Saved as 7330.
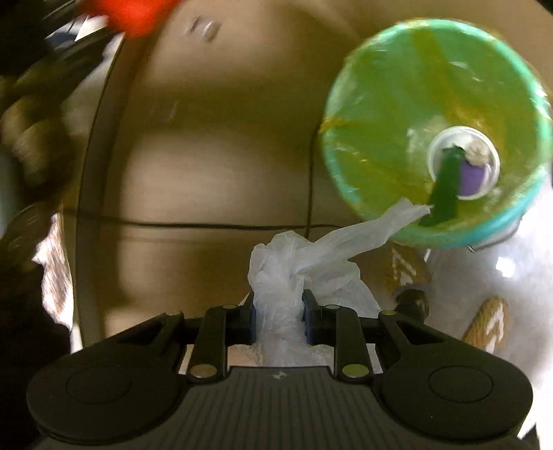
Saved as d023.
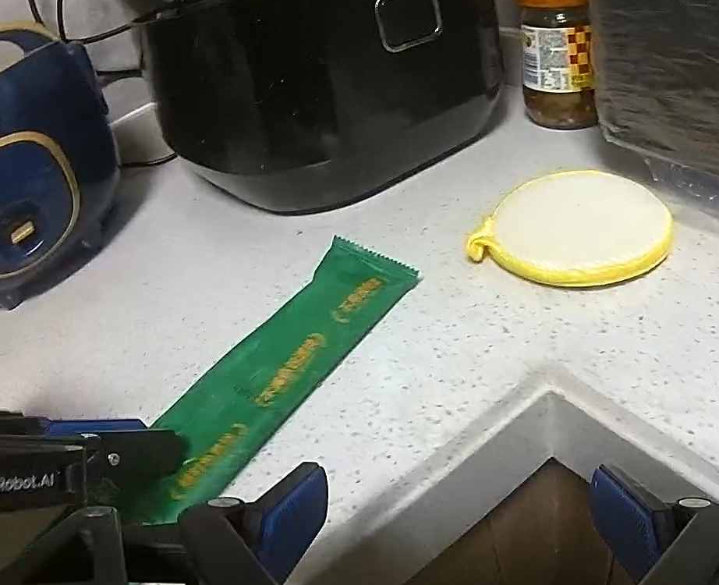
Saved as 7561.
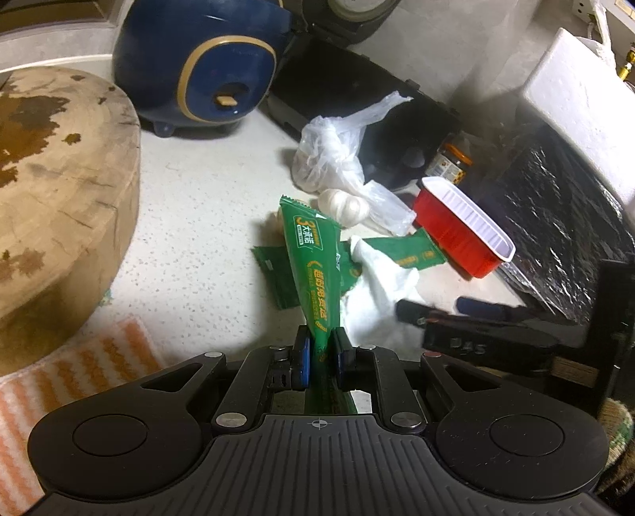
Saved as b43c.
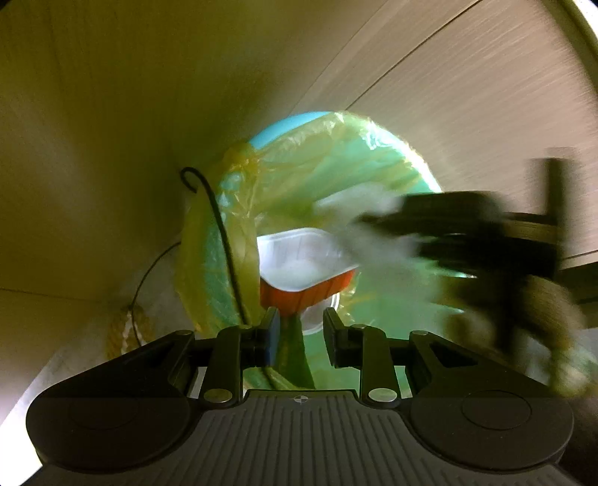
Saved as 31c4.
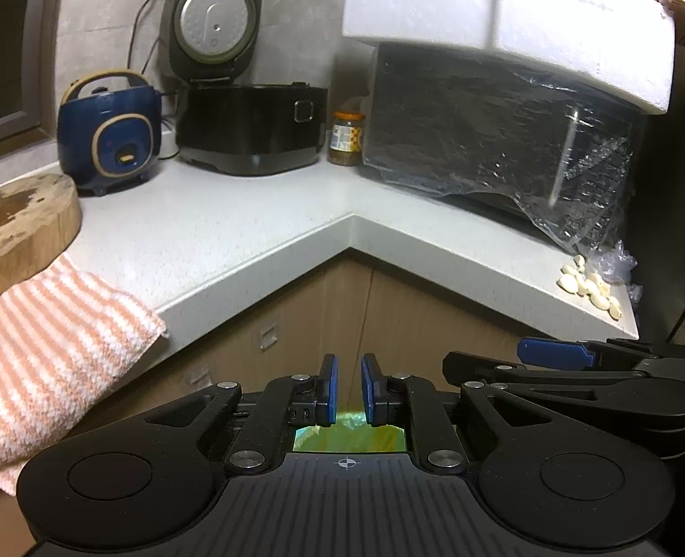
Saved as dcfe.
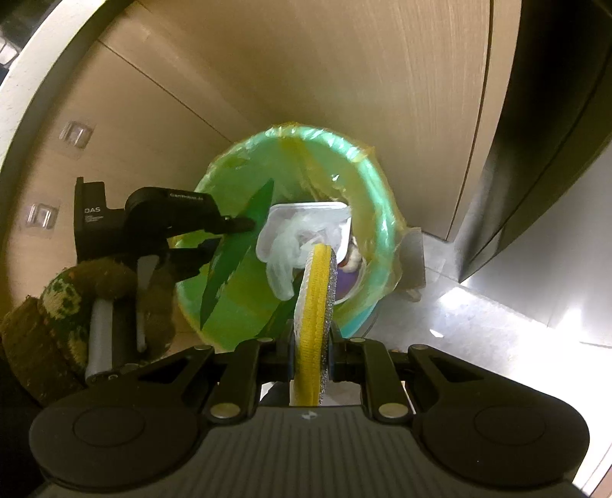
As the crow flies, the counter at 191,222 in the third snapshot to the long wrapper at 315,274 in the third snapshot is 14.4 cm.
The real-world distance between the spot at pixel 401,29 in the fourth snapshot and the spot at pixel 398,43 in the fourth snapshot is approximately 2.1 cm.
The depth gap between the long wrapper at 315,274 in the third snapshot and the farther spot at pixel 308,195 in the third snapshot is 20.3 cm.
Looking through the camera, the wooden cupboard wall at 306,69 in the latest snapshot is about 25.4 cm away.
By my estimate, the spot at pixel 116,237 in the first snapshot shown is 26.8 cm from the camera.
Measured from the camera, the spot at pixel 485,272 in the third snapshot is 37.2 cm away.
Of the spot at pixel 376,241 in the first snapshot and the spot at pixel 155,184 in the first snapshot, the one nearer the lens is the spot at pixel 376,241 in the first snapshot.
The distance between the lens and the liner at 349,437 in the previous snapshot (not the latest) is 57.9 cm.
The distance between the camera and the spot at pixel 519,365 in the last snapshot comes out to 57.4 cm.
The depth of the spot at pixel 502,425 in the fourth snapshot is 4.0 cm.
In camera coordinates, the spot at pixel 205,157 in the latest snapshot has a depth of 44.1 cm.
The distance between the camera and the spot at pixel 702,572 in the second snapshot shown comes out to 6.1 cm.
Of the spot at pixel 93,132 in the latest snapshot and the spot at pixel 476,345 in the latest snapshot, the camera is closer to the spot at pixel 93,132 in the latest snapshot.
